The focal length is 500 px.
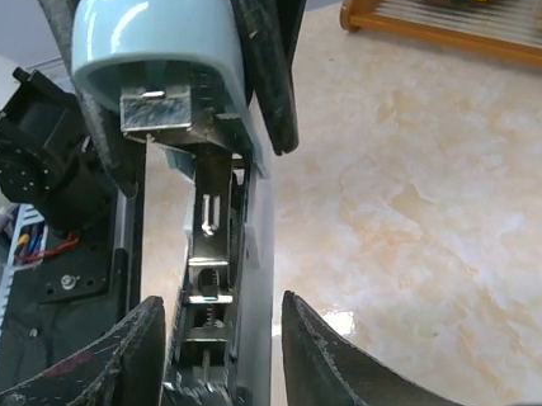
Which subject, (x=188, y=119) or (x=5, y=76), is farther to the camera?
(x=5, y=76)

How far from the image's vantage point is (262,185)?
131 millimetres

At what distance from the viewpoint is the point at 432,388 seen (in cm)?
33.2

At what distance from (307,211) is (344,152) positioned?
74 mm

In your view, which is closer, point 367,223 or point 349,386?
point 349,386

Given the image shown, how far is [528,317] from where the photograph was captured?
1.143 feet

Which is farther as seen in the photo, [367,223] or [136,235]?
[136,235]

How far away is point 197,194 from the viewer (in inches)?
4.58

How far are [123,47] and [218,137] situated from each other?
0.115 ft

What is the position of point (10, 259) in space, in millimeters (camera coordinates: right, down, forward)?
(-263, 57, 482)

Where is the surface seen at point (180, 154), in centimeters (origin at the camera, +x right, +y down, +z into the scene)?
(-2.1, -1.1, 11.8)

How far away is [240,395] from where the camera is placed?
0.360 ft

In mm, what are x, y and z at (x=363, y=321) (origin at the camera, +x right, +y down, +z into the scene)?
(69, 89, 371)

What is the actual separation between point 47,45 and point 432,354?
0.629 m

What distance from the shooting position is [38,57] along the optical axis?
2.275 feet

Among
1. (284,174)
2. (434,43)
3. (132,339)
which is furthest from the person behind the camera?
(434,43)

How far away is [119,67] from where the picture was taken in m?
0.089

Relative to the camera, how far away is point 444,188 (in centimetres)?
43.1

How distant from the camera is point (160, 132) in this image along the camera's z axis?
0.303 ft

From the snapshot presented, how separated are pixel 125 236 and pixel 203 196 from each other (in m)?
0.376

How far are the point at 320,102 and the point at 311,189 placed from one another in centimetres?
11.8

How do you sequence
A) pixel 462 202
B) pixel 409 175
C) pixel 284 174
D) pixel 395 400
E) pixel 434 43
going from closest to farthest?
pixel 395 400 < pixel 462 202 < pixel 409 175 < pixel 284 174 < pixel 434 43

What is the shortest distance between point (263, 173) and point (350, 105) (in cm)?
40.6
